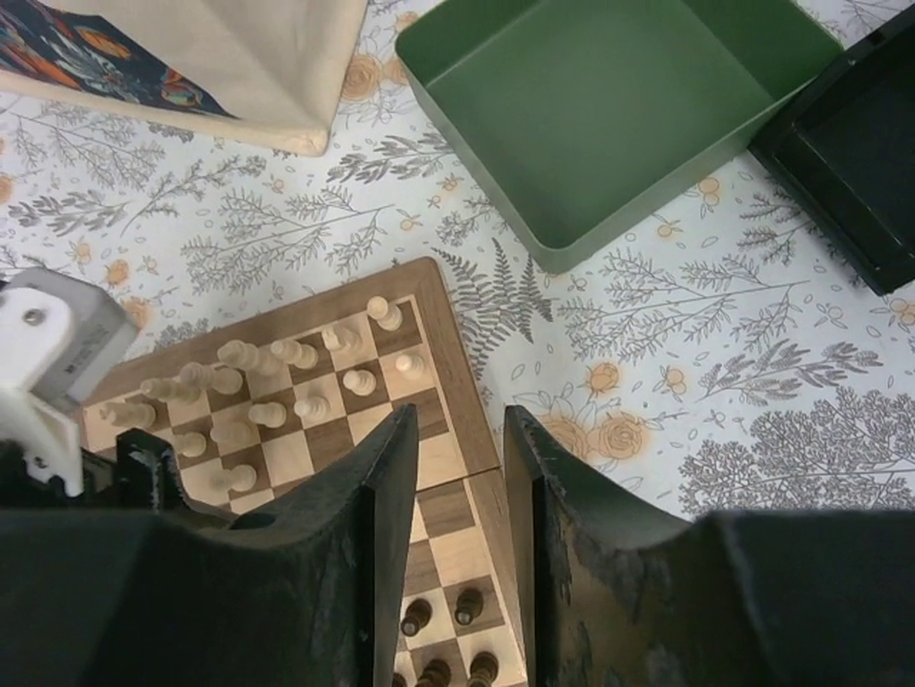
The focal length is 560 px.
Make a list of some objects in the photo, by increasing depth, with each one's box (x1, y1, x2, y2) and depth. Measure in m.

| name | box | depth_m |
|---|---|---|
| dark brown chess piece | [455, 588, 483, 627] | 0.326 |
| light wooden chess piece | [217, 339, 283, 376] | 0.327 |
| light wooden chess piece | [322, 325, 362, 352] | 0.333 |
| light wooden chess piece | [395, 354, 426, 381] | 0.336 |
| light wooden chess piece | [270, 339, 319, 369] | 0.339 |
| light wooden chess piece | [343, 369, 376, 396] | 0.339 |
| beige fabric bag | [0, 0, 367, 155] | 0.339 |
| light wooden chess piece | [293, 395, 330, 421] | 0.345 |
| light wooden chess piece | [367, 296, 403, 331] | 0.347 |
| light wooden chess piece | [140, 379, 202, 404] | 0.349 |
| light wooden chess piece | [249, 402, 287, 428] | 0.356 |
| light wooden chess piece | [212, 464, 257, 492] | 0.361 |
| wooden chessboard | [79, 259, 526, 687] | 0.365 |
| light wooden chess piece | [179, 362, 243, 395] | 0.367 |
| light wooden chess piece | [210, 421, 257, 445] | 0.368 |
| green plastic bin | [397, 0, 842, 273] | 0.392 |

